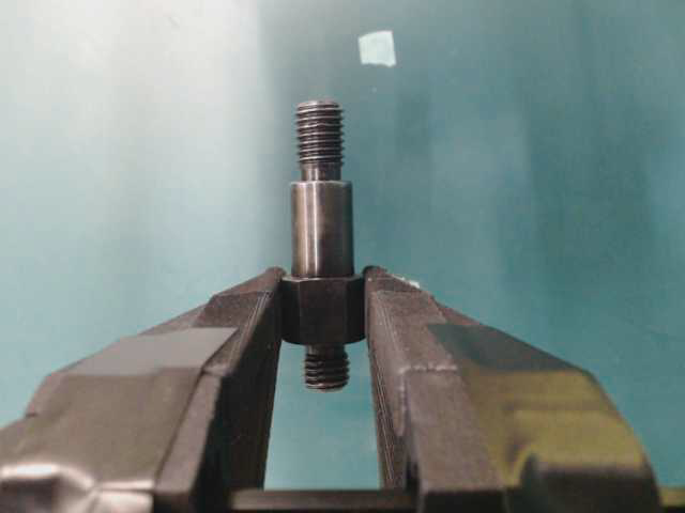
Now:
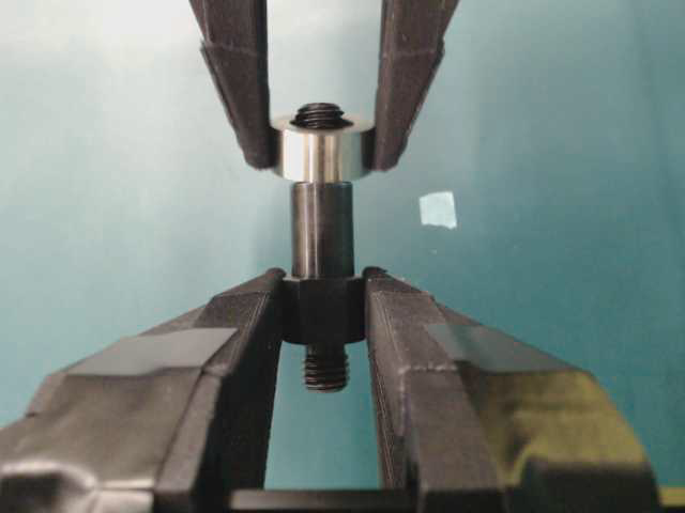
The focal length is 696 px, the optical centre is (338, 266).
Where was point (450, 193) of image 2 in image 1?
[389, 33]
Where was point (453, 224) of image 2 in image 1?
[392, 62]
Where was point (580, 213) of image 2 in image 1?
[516, 45]
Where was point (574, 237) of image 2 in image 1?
[509, 69]
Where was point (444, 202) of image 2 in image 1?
[384, 41]
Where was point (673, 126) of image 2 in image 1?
out of view
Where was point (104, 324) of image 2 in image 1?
[53, 172]
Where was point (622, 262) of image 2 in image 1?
[555, 91]
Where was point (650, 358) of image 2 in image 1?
[580, 180]
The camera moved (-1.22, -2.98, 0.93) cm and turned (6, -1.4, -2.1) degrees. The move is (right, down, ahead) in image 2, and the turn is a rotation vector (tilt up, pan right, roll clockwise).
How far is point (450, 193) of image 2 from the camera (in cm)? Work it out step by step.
Same point in image 1: (389, 33)
Lens distortion: small
With the camera's turn undone = (389, 33) rotated by (-6, 1.4, 2.1) degrees = (411, 113)
Shift in y = 113 - 193 = -80 px
Pixels from centre = 113 - 266 = -153 px
Depth = (focal length * move down - pixels from centre * move ahead) / shift = (696 * (-2.98) - (-153) * 0.93) / (-80) = (-2074.08 - (-142.29)) / (-80) = -1931.79 / (-80) = 24.1 cm
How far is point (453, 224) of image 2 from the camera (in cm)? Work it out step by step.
Same point in image 1: (392, 62)
Lens distortion: small
With the camera's turn undone = (392, 62) rotated by (-6, 1.4, 2.1) degrees = (414, 141)
Shift in y = 141 - 224 = -83 px
Pixels from centre = 141 - 266 = -125 px
Depth = (focal length * move down - pixels from centre * move ahead) / shift = (696 * (-2.98) - (-125) * 0.93) / (-83) = (-2074.08 - (-116.25)) / (-83) = -1957.83 / (-83) = 23.6 cm
